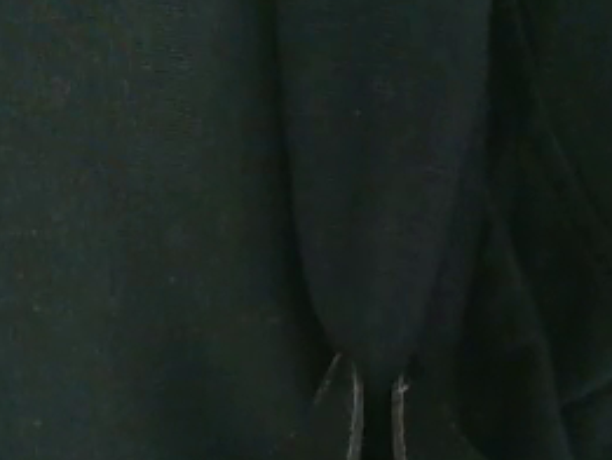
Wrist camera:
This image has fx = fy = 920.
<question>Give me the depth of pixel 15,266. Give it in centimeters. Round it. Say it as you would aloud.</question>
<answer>sixteen centimetres</answer>
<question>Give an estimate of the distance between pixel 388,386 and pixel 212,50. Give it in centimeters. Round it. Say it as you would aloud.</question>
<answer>six centimetres</answer>
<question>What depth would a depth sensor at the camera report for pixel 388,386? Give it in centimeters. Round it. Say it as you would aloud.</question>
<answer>thirteen centimetres</answer>
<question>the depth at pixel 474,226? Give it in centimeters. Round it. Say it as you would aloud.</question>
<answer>fifteen centimetres</answer>
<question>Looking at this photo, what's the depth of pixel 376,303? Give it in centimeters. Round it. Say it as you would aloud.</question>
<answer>fifteen centimetres</answer>
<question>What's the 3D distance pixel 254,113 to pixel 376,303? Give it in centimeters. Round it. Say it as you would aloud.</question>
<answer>four centimetres</answer>
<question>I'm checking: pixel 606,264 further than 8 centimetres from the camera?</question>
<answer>yes</answer>
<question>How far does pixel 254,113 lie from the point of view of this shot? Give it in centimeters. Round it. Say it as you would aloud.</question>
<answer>fifteen centimetres</answer>
